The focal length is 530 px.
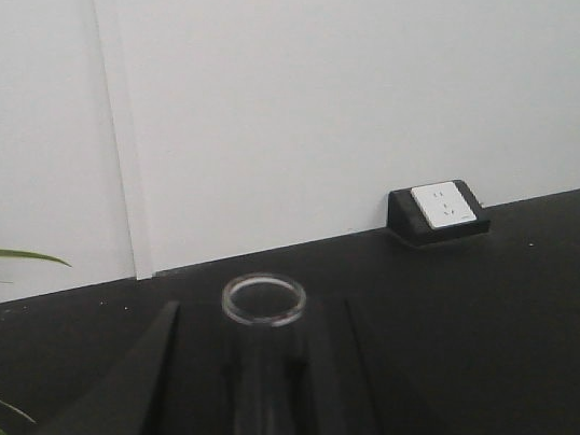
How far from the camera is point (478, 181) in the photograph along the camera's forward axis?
0.99 m

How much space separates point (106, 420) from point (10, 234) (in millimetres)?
732

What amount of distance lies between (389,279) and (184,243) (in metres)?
0.31

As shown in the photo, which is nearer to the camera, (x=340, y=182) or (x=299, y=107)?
(x=299, y=107)

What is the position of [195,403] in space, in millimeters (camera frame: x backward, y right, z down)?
(-85, -15, 30)

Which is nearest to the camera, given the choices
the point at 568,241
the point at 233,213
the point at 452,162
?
the point at 233,213

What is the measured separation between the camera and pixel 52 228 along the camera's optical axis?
28.80 inches

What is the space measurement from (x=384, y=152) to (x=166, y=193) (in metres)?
0.36

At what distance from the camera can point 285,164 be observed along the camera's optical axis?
0.83 meters

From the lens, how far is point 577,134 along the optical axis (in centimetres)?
104.0

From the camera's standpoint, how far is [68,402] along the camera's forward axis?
0.56 metres

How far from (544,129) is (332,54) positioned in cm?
46.2

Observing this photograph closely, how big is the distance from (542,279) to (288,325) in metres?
0.78

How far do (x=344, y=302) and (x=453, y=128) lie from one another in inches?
34.39

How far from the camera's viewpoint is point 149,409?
3.05 inches

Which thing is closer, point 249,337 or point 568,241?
point 249,337

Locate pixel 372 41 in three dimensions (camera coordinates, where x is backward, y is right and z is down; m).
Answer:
(-0.810, 0.124, -0.267)

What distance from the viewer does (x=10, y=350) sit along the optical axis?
64.6 centimetres

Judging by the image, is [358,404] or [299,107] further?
[299,107]

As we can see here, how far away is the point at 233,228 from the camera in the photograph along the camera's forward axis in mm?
842

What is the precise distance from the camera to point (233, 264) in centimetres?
83.5

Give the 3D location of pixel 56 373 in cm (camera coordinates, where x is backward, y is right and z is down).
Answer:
(-60.7, -26.9, 17.9)

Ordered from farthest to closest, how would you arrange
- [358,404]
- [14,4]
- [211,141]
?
[211,141], [14,4], [358,404]
